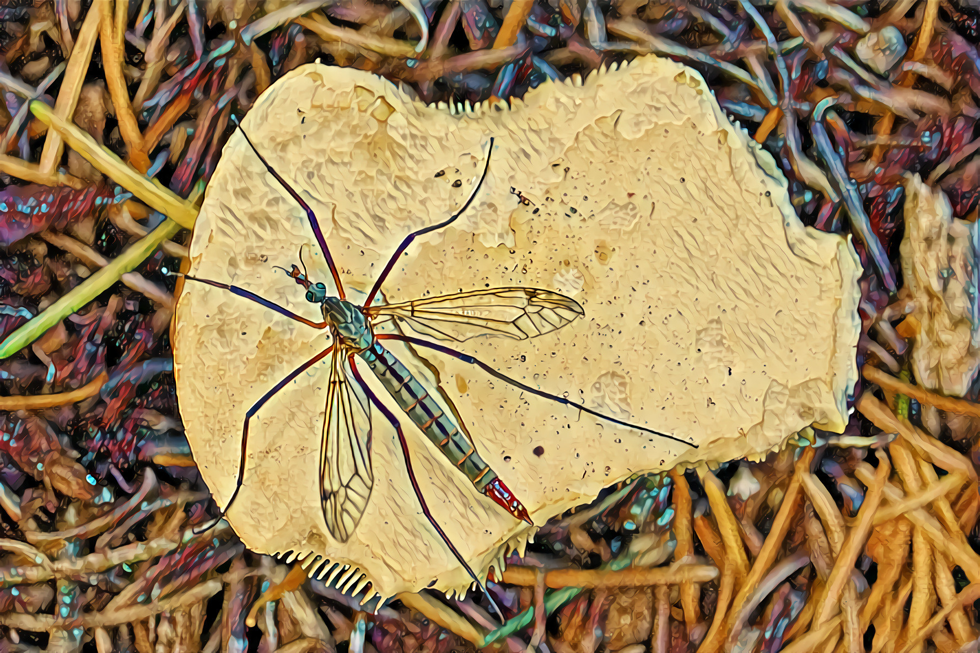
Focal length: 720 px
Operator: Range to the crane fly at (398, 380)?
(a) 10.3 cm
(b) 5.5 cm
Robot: b
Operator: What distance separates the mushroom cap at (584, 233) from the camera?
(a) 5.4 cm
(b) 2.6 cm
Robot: a
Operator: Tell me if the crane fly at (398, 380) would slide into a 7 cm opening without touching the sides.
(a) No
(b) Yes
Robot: b
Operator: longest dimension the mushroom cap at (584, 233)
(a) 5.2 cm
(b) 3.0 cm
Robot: a
